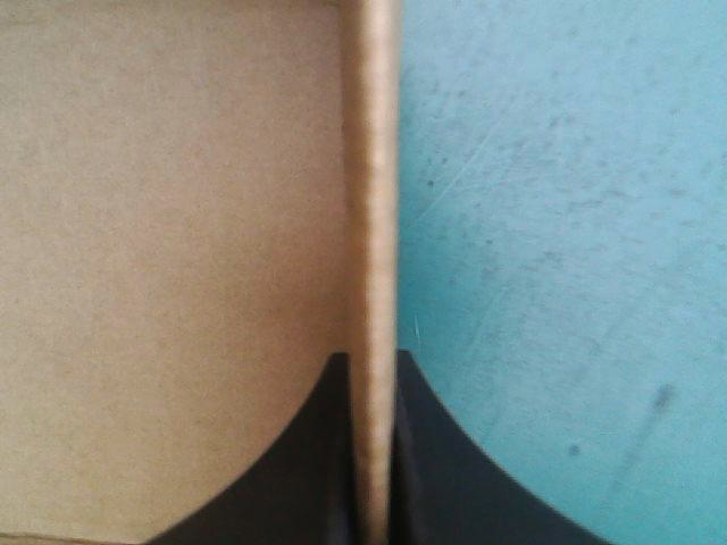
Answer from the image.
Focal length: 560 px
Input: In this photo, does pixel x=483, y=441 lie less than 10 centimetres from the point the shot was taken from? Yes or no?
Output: No.
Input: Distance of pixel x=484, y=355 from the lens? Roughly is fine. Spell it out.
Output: Twenty-two centimetres.
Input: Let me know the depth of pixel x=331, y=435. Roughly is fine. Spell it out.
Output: Nine centimetres.
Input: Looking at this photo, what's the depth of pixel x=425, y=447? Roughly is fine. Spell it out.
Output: Eight centimetres.
